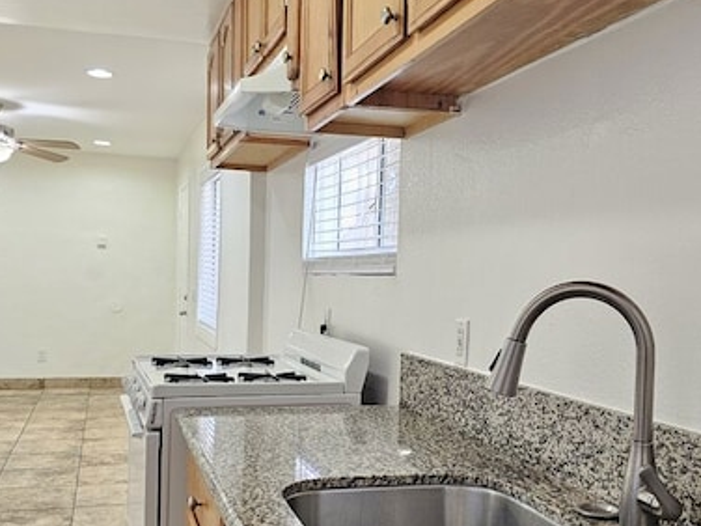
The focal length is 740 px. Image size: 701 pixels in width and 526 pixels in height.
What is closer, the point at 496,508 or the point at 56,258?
the point at 496,508

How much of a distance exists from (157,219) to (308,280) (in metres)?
5.05

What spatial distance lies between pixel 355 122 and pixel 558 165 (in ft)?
2.33

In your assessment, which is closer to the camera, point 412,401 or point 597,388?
point 597,388

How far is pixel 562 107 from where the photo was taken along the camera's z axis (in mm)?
1537

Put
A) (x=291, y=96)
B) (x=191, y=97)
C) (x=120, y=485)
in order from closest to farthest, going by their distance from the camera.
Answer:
(x=291, y=96), (x=120, y=485), (x=191, y=97)

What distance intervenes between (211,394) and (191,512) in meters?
0.42

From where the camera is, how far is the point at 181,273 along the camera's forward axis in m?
7.21

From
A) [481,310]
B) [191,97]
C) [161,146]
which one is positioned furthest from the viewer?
[161,146]

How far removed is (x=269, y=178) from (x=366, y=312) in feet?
5.14

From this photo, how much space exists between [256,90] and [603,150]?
3.56 ft

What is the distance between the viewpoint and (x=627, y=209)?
1346 mm

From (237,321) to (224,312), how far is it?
1.54ft

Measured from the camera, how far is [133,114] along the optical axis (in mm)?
5782

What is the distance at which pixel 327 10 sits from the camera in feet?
6.06

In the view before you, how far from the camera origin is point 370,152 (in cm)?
255

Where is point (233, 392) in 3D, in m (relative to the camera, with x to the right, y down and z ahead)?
(-0.35, 0.39, 2.18)

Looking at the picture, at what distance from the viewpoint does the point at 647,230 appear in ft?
4.24

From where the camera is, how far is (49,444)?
16.9 ft

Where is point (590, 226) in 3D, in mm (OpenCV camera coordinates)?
(455, -67, 1439)

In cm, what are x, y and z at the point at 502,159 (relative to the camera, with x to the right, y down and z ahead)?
(35, -23, 174)

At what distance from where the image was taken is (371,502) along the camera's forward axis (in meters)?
1.40

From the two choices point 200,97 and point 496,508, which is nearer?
point 496,508
